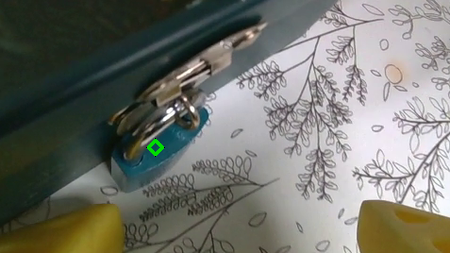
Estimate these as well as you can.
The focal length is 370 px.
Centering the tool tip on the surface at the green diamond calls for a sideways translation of 2.0 centimeters left.
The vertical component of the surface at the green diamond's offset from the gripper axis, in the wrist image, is 2.1 centimeters up.
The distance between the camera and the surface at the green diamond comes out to 8.6 centimeters.
